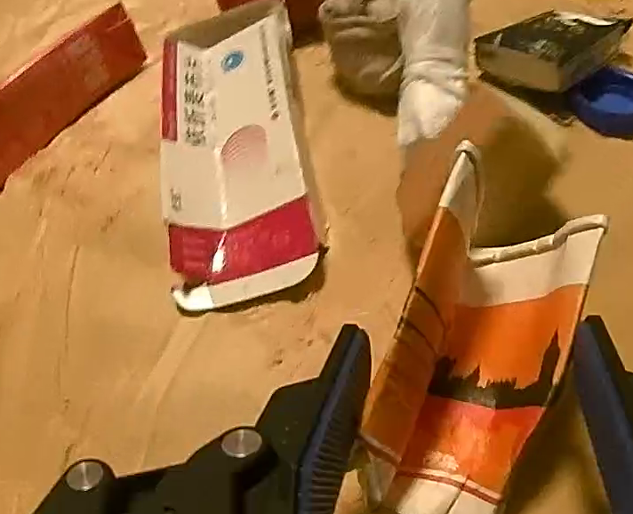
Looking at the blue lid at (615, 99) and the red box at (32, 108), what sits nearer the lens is the blue lid.
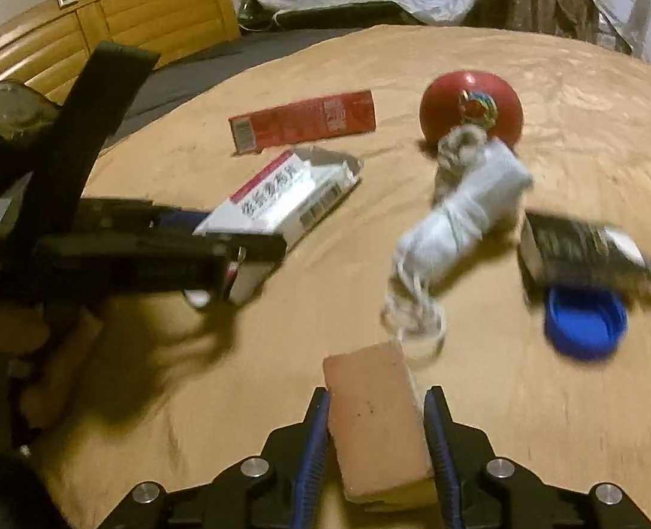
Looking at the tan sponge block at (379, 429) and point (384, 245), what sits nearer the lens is the tan sponge block at (379, 429).
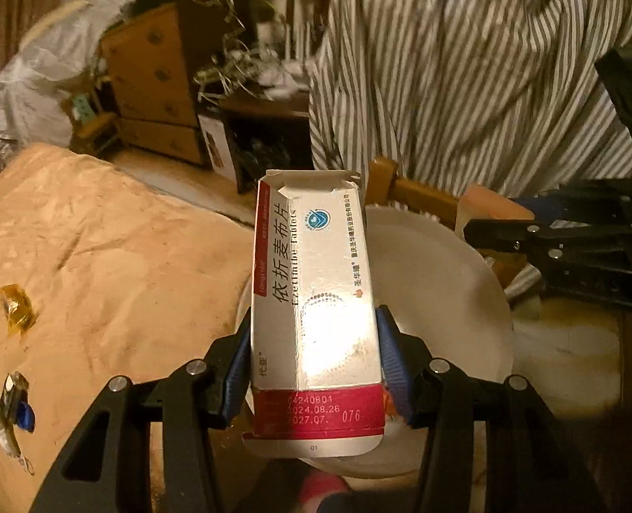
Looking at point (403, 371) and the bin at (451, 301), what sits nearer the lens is point (403, 371).
